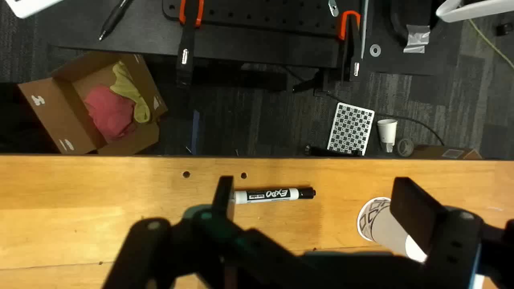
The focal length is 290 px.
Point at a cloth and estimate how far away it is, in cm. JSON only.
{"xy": [123, 87], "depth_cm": 117.8}
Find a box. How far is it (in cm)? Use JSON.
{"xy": [56, 93], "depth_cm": 99.3}
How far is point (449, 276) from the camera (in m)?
0.075
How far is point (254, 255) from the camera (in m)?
0.086
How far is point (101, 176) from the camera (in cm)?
39.5
